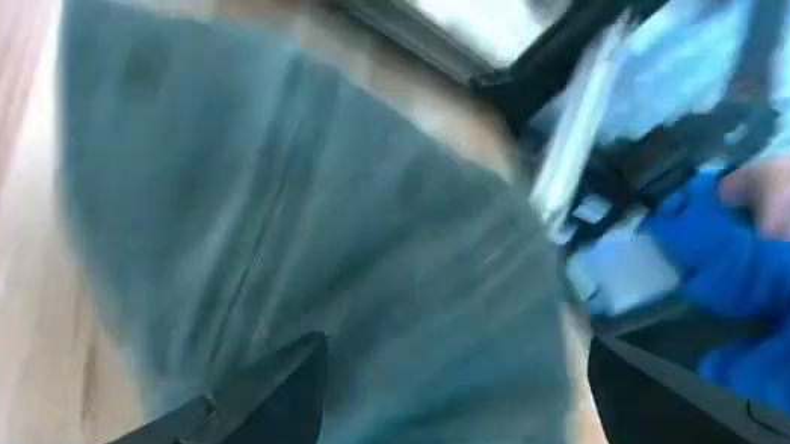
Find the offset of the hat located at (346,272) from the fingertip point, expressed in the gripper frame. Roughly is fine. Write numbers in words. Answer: left by thirty millimetres; up by thirteen millimetres; forward by twenty-two millimetres
